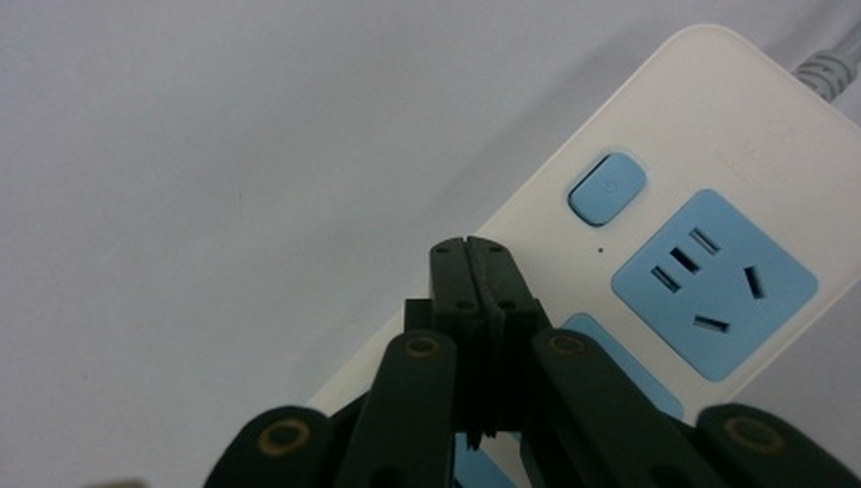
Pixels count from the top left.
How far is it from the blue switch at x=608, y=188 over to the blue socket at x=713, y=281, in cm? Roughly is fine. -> 3 cm
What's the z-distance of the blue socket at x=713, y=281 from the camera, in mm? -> 104 mm
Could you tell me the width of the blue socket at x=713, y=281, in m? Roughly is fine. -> 0.03 m
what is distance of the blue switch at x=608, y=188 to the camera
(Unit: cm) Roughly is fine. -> 11 cm
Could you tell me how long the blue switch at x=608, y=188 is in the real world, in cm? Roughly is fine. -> 2 cm
